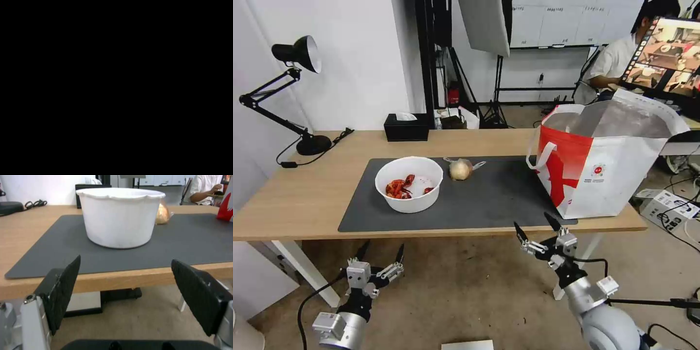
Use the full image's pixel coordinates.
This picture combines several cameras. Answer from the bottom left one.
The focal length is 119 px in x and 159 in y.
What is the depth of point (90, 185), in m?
0.668
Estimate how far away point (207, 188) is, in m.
1.882
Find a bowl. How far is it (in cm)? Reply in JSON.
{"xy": [120, 216], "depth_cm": 26.0}
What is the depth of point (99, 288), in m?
0.235
